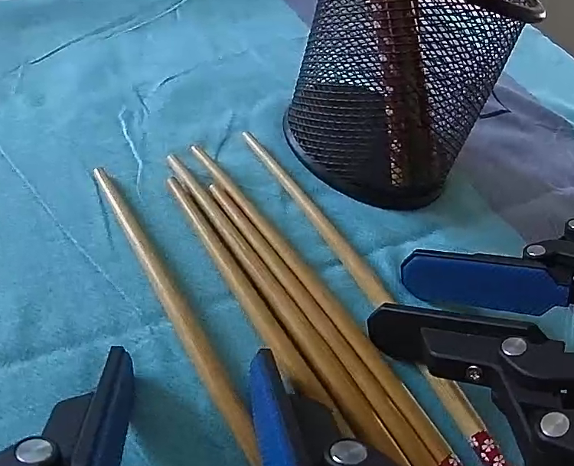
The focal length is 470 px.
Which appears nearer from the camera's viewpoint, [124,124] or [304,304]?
[304,304]

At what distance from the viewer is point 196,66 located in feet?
0.748

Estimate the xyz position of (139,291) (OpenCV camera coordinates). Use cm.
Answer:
(-4.5, 1.8, 13.9)

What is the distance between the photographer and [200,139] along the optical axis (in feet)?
0.629

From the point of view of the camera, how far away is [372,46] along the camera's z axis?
153 mm

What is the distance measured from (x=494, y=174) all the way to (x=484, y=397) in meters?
0.134

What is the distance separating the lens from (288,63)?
0.829 feet

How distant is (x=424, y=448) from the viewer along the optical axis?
4.84 inches

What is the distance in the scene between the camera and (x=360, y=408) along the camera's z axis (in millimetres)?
128

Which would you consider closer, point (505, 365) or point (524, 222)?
point (505, 365)

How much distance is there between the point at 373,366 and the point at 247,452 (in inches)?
1.82

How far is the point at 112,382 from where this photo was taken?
9.9 centimetres

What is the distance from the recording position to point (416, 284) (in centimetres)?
16.5

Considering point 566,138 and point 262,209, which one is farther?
point 566,138

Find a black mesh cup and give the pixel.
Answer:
(399,96)

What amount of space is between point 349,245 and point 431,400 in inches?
2.48

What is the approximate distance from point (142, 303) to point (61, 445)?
65mm

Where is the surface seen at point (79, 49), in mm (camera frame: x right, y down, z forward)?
(-104, -98, 217)
